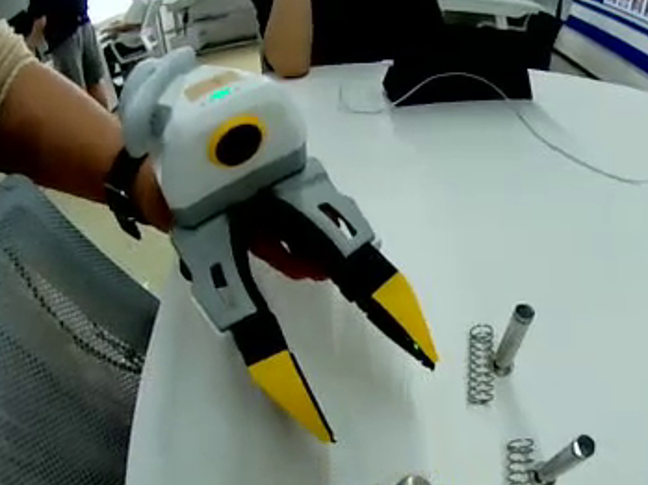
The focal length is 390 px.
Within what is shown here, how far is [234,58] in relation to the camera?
353.1cm

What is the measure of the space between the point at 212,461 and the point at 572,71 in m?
3.876

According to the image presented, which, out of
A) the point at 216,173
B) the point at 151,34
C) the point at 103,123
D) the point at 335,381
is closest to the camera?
the point at 216,173

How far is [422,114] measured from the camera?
0.494 meters

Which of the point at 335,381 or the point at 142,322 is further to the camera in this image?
the point at 142,322

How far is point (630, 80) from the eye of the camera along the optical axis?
7.071 feet

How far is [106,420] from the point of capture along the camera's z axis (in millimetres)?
253

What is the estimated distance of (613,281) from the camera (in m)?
0.255

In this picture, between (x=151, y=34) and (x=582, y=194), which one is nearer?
(x=582, y=194)

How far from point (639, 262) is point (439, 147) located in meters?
0.247

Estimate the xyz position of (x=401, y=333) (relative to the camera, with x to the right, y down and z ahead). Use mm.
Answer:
(37, 44, 183)

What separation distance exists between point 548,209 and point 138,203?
1.140 feet

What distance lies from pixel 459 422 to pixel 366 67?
62.5 centimetres

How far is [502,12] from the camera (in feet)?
5.323

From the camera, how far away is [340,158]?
16.56 inches

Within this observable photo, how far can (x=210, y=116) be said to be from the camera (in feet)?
0.510

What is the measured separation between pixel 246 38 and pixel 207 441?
451.8 cm

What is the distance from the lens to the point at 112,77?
3035 mm

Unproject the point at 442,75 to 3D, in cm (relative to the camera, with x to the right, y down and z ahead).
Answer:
(15.4, -24.2, 50.3)

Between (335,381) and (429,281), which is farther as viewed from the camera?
(429,281)

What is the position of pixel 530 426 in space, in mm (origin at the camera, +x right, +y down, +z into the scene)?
(118, 107, 187)

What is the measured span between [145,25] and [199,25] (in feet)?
3.243

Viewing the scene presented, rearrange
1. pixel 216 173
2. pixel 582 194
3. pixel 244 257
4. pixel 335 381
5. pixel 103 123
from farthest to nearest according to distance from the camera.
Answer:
1. pixel 582 194
2. pixel 103 123
3. pixel 335 381
4. pixel 244 257
5. pixel 216 173
